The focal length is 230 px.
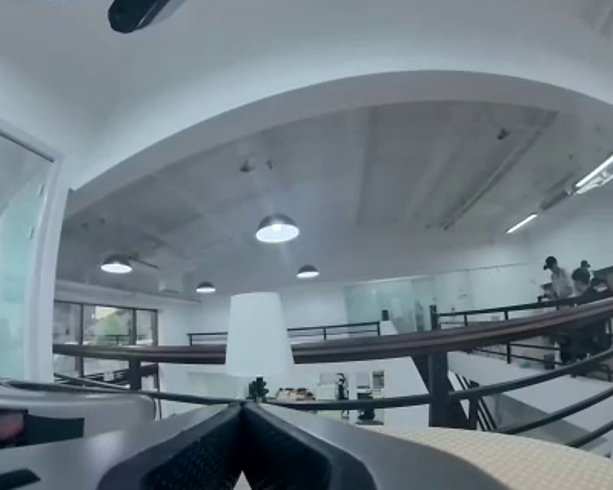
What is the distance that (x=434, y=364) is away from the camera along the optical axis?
26.56 inches

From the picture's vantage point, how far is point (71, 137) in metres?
1.124

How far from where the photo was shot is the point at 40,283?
78.8cm

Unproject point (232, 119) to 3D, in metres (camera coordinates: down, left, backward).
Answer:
(-0.675, 0.353, -1.148)

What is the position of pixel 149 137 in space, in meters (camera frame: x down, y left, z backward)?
(-0.653, 0.832, -1.104)

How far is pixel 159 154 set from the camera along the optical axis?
123.7 cm

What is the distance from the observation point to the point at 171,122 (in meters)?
1.098

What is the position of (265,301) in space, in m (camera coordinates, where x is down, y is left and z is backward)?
(0.117, 0.084, -0.466)

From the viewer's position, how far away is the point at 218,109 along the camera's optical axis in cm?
106.5

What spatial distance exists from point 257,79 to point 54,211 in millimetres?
1437

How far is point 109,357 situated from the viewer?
2.475 feet

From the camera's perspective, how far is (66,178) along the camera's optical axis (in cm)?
107.2

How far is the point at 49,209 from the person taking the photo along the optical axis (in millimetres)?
930

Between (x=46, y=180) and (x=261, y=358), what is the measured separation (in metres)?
1.774
